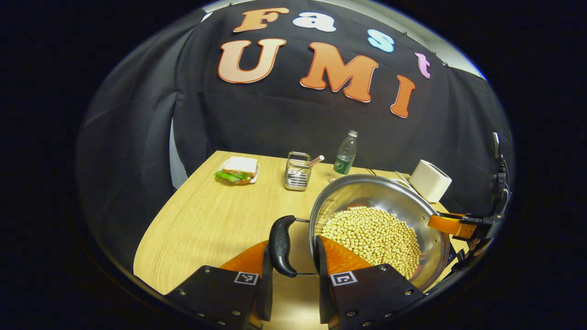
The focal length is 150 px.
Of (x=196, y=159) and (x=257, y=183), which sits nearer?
(x=257, y=183)

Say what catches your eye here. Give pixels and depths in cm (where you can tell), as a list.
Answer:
- wire holder (296, 172)
- sandwich (237, 169): 42.1 cm
- steel pot (376, 193): 24.9 cm

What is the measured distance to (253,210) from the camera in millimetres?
348

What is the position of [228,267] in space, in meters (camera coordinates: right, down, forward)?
(-0.046, 0.080, 0.073)

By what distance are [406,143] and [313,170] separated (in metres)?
0.649

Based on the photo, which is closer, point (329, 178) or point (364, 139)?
point (329, 178)

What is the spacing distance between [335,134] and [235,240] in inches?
26.10

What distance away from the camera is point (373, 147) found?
0.723 m

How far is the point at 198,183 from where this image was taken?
38.5 centimetres

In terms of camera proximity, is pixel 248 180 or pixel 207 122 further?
pixel 207 122

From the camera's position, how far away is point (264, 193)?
0.420 meters

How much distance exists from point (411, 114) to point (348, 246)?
2.905 feet

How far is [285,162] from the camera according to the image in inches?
25.39

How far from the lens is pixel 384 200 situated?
9.88 inches

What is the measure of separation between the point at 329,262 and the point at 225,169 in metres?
0.404

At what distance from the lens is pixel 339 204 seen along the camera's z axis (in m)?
0.233

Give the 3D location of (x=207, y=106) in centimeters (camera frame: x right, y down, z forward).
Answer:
(-44.1, -35.8, 60.3)

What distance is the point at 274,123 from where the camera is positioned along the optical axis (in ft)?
2.194
